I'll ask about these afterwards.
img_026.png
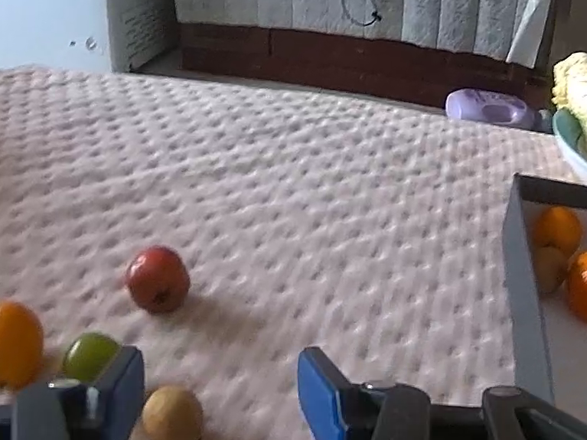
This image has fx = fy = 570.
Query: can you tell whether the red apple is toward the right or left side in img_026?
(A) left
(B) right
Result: A
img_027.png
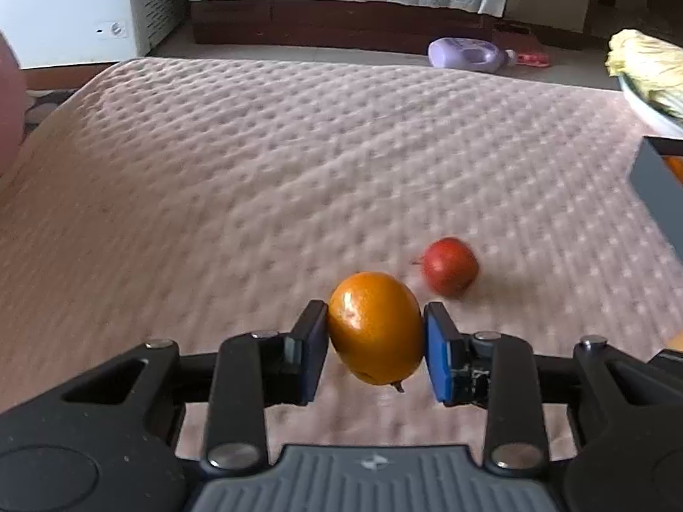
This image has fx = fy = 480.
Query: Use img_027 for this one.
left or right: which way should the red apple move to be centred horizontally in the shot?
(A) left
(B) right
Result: A
